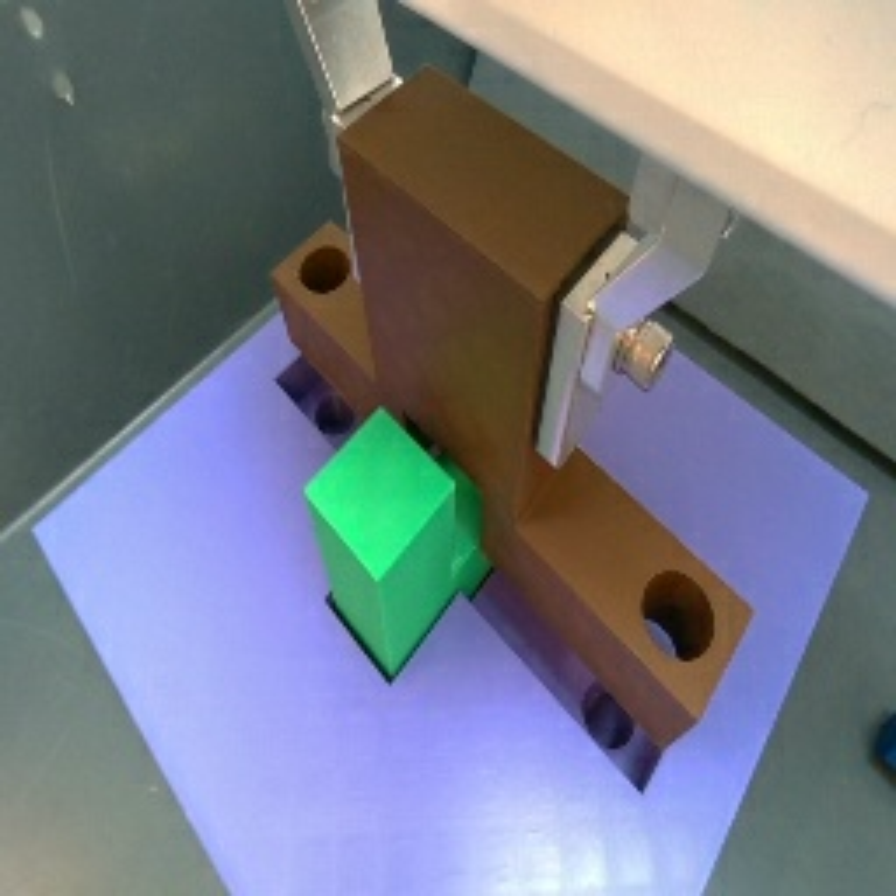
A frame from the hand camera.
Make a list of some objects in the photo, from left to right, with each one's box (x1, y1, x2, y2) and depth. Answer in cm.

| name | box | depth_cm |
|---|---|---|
| purple board | [35, 318, 864, 896] | 19.8 |
| green block | [304, 410, 455, 676] | 14.6 |
| green block | [438, 458, 490, 598] | 19.3 |

